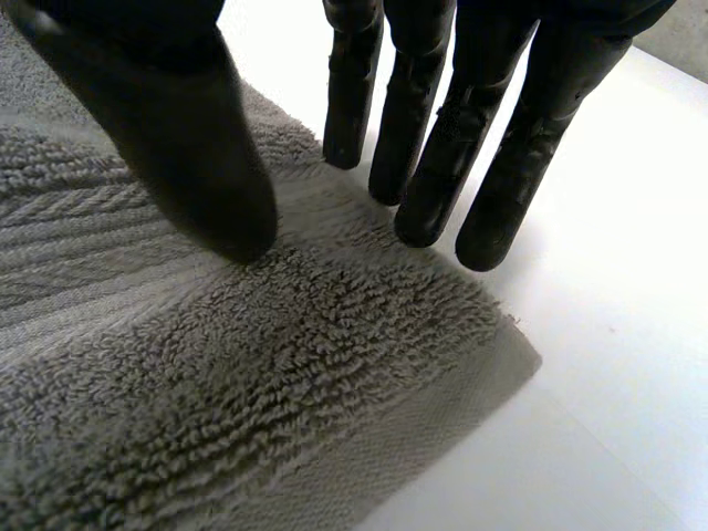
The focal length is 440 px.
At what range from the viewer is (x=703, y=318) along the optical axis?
0.636 ft

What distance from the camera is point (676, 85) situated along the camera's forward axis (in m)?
0.42

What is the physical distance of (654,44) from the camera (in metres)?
0.50

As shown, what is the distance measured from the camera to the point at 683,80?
0.45m

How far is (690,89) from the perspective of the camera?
17.02 inches

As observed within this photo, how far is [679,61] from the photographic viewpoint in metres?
0.49

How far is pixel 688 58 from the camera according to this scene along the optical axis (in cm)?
48.5
